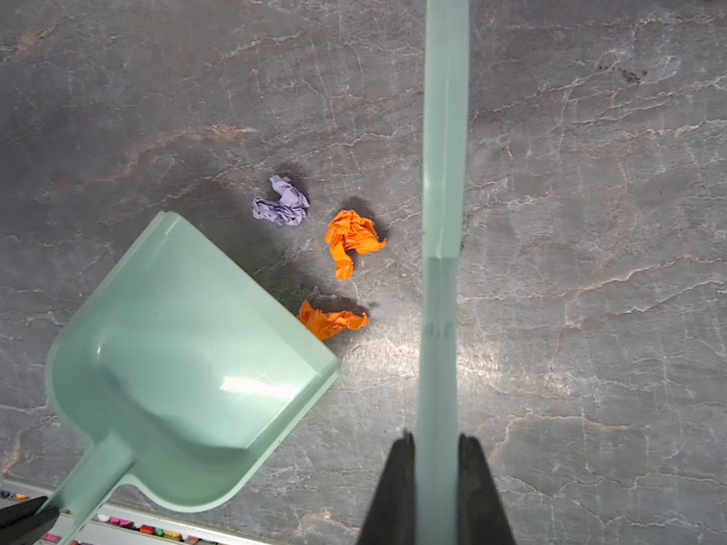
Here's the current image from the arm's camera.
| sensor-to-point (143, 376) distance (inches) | 13 |
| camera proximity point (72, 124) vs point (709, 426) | point (709, 426) |
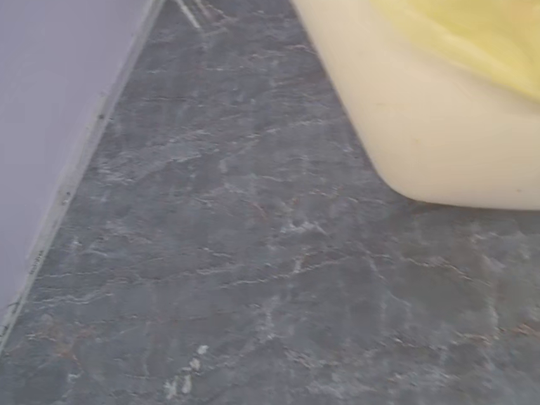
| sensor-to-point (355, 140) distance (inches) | 13 |
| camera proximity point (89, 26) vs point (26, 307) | point (26, 307) |
